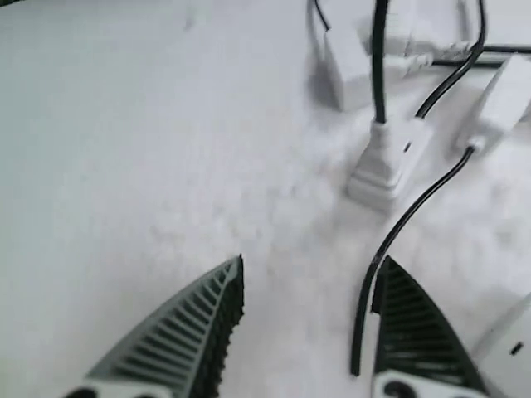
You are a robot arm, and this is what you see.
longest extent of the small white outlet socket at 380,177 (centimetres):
5.3
